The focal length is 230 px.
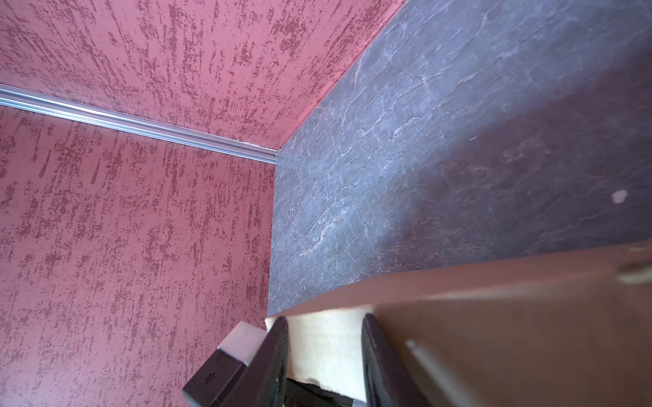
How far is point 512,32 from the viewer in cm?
19.2

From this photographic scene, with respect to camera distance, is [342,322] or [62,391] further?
[62,391]

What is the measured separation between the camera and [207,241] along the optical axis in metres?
0.662

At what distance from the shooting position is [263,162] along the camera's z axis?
31.36 inches

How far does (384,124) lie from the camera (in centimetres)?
31.7

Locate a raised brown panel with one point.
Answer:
[494,334]

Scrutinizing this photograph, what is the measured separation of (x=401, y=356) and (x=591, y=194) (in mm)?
164

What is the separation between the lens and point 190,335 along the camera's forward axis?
0.598 m

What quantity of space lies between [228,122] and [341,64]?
0.354m

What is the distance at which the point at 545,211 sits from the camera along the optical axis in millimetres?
161

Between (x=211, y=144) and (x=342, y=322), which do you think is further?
(x=211, y=144)

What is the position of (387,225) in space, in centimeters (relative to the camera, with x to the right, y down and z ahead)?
(8.3, 3.3, 28.9)

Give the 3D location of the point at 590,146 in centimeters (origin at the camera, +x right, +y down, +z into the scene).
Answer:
(17.2, -3.1, 14.6)

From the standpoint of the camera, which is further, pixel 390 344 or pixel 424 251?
pixel 424 251

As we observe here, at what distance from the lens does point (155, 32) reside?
37.7 centimetres

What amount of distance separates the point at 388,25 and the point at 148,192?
669 millimetres

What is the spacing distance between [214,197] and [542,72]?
0.725 m

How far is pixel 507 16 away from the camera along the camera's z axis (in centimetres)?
19.7
